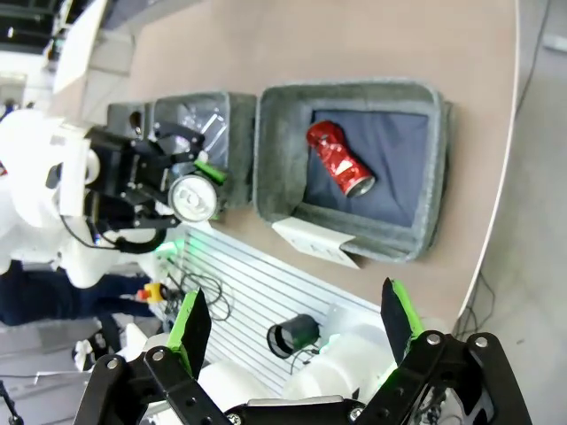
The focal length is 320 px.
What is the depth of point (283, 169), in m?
0.564
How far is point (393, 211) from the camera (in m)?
0.467
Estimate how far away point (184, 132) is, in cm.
34.9
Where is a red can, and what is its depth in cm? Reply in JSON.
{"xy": [353, 177], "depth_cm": 45.8}
